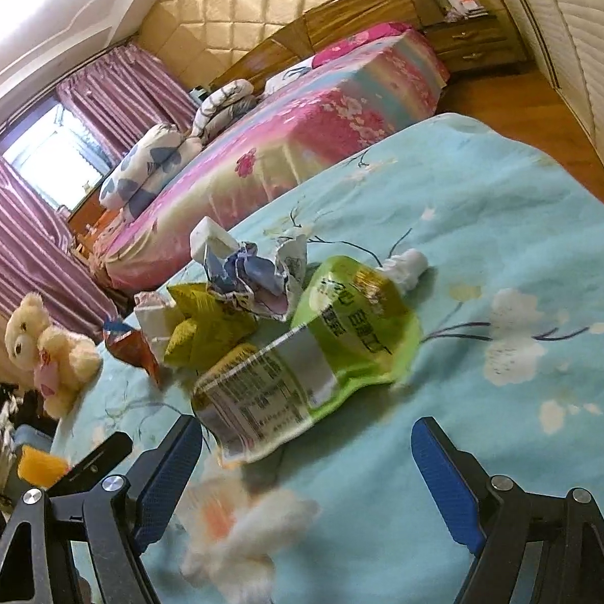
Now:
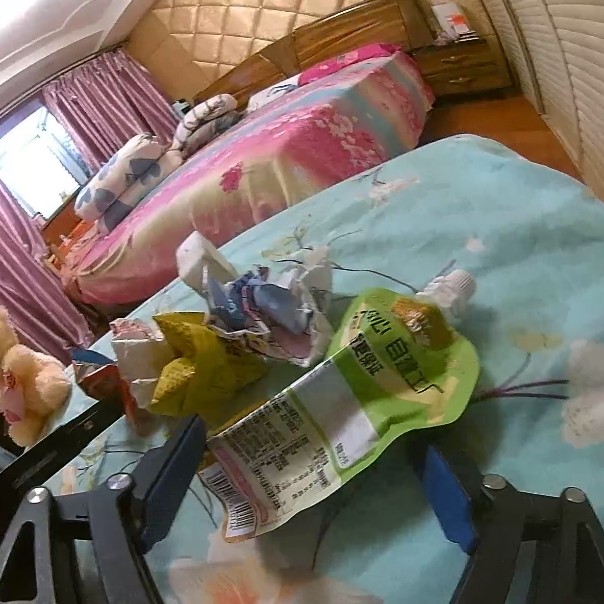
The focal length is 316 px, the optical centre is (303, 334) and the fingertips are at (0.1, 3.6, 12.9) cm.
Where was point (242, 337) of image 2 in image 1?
[232, 298]
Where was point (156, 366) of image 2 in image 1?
[170, 327]
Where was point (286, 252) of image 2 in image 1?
[283, 230]
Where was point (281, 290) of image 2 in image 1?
[263, 260]
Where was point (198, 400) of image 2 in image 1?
[202, 351]
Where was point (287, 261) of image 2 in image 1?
[281, 238]
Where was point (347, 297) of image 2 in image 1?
[318, 264]
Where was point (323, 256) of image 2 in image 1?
[309, 232]
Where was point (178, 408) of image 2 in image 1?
[186, 359]
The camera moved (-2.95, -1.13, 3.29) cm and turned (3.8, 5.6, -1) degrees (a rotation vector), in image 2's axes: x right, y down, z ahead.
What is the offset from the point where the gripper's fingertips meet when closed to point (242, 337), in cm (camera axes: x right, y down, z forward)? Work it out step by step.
Same point in image 1: (232, 298)
Lens distortion: small
Corrected for the turn = (232, 298) rotated by (-3.8, -5.6, 1) degrees = (200, 317)
Shift in x = 200 − 242 = -42 px
Pixels from centre = 200 − 303 = -103 px
Depth = (focal length × move right − pixels from centre × move ahead) ÷ shift = (316 × (-2.95) − (-103) × 3.29) ÷ (-42) = (-932.2 − (-338.87)) ÷ (-42) = -593.33 ÷ (-42) = 14.1 cm
Right of the camera = (x − centre x) × depth ÷ focal length = (242 − 303) × 14.1 ÷ 316 = -2.7 cm
Down from the camera = (y − centre y) × depth ÷ focal length = (337 − 334) × 14.1 ÷ 316 = 0.1 cm
Offset = (right, down, depth) − fingertips = (-2.7, 0.1, 14.1) − (0.1, 3.6, 12.9) = (-2.8, -3.5, 1.2) cm
Between the fingers? no
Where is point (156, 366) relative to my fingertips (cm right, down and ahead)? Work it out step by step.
Same point in image 1: (170, 327)
Lens distortion: large, but it mostly cancels out here
Corrected for the turn = (170, 327) rotated by (-3.8, -5.6, 1) degrees = (132, 345)
Shift in x = 132 − 156 = -24 px
Pixels from centre = 132 − 303 = -171 px
Depth = (focal length × move right − pixels from centre × move ahead) ÷ shift = (316 × (-2.95) − (-171) × 3.29) ÷ (-24) = (-932.2 − (-562.59)) ÷ (-24) = -369.61 ÷ (-24) = 15.4 cm
Right of the camera ≈ -7.8 cm
Down from the camera ≈ 1.7 cm
Offset = (right, down, depth) − fingertips = (-7.8, 1.7, 15.4) − (0.1, 3.6, 12.9) = (-7.9, -1.9, 2.5) cm
Between the fingers? no
